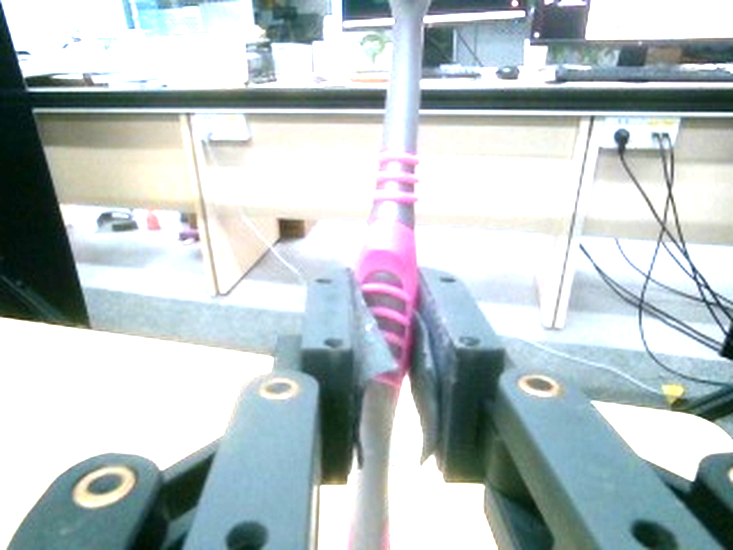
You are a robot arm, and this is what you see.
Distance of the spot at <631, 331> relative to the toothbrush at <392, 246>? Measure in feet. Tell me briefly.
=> That's roughly 5.7 feet.
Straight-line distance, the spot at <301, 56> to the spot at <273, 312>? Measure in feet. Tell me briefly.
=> It's about 2.9 feet.
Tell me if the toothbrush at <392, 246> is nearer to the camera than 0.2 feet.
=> no
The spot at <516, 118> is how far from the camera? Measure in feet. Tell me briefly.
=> About 4.6 feet from the camera.
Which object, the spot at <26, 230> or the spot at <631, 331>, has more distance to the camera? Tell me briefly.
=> That would be the spot at <631, 331>.
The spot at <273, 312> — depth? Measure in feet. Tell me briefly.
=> The camera is 5.7 feet from the spot at <273, 312>.
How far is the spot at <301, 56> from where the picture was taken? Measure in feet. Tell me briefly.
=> Close to 5.5 feet.
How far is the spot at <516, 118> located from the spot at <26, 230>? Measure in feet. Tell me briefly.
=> It's about 4.5 feet.
